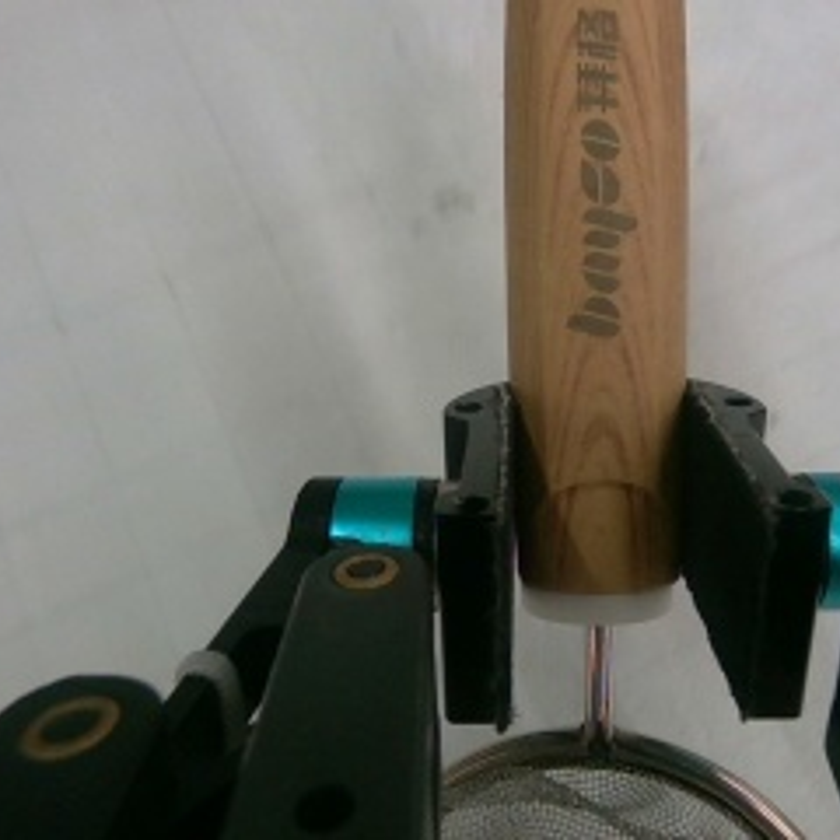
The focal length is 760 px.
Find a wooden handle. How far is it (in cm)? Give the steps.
Location: (596, 99)
Opposite edges: (509, 297), (684, 297)
Span in the image = 684 − 509 = 175 px
Real span ≈ 2.3 cm
Distance from the camera = focal length × real span ÷ span in the image = 760 × 2.3 ÷ 175 = 10.0 cm
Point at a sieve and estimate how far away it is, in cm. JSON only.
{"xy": [593, 782], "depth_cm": 11.9}
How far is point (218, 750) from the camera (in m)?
0.062
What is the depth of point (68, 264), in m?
0.169
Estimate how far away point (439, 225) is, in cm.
17.2
